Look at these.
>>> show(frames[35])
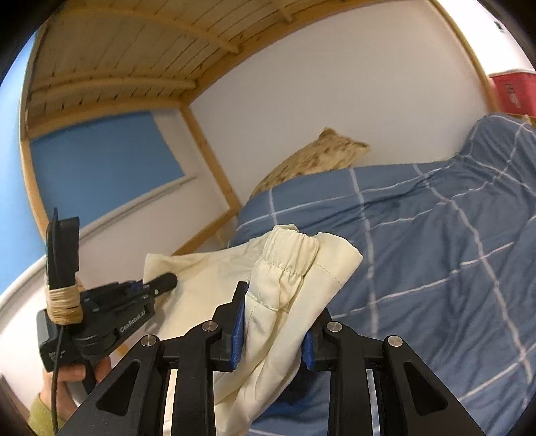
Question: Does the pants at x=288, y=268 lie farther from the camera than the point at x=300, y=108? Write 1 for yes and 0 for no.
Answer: 0

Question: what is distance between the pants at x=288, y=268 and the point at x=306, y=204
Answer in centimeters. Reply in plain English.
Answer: I get 68.3 cm.

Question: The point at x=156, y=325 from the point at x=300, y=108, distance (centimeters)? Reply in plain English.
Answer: Best guess: 117.0 cm.

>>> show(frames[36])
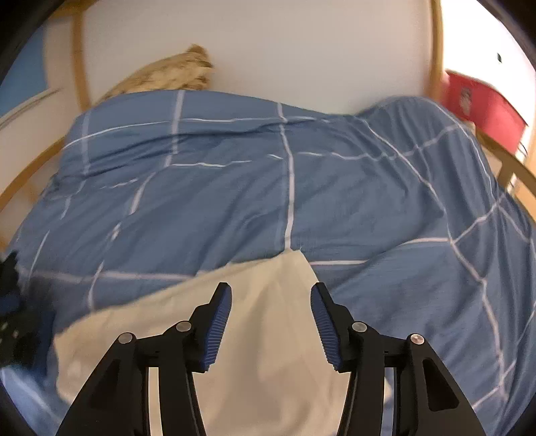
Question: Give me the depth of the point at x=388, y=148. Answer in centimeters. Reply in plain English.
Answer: Maybe 48.5 cm.

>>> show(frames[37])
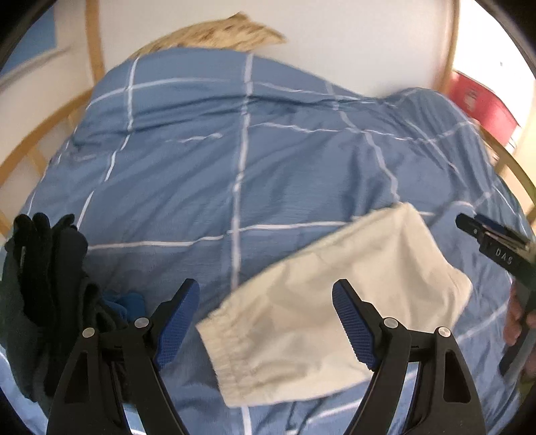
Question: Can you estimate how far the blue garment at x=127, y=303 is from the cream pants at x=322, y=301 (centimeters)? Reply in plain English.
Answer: Roughly 24.1 cm in a straight line.

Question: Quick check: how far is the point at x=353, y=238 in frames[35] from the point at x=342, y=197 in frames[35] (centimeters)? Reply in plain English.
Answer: Looks like 19.6 cm.

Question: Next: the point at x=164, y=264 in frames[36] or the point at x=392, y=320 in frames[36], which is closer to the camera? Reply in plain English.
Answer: I'd say the point at x=392, y=320 in frames[36].

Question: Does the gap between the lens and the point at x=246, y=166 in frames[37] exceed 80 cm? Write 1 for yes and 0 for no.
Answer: 0

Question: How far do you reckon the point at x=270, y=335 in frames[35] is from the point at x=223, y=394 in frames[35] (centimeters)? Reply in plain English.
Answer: That's roughly 5.1 cm.

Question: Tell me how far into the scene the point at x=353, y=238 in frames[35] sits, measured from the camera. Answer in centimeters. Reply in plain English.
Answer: I'd say 59.9 cm.

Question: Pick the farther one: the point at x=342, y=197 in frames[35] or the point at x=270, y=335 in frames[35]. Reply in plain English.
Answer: The farther one is the point at x=342, y=197 in frames[35].

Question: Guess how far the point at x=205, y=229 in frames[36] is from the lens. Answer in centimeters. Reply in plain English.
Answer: The point at x=205, y=229 in frames[36] sits about 31.0 cm away.

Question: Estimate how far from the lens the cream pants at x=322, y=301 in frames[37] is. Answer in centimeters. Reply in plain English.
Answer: Maybe 22.4 cm.

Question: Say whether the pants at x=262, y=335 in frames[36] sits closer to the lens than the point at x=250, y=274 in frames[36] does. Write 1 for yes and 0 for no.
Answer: 1

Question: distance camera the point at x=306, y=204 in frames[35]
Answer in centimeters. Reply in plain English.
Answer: It's 75.5 cm away.

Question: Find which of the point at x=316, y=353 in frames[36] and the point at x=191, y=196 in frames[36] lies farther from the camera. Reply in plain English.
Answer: The point at x=191, y=196 in frames[36], it's more distant.

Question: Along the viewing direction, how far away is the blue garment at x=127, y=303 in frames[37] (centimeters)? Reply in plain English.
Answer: Looks like 20.6 cm.

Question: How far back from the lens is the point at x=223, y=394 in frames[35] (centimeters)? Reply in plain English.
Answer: 8.8 cm from the camera.

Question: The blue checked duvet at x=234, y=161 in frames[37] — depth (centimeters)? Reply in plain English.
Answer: Its depth is about 36.0 cm.

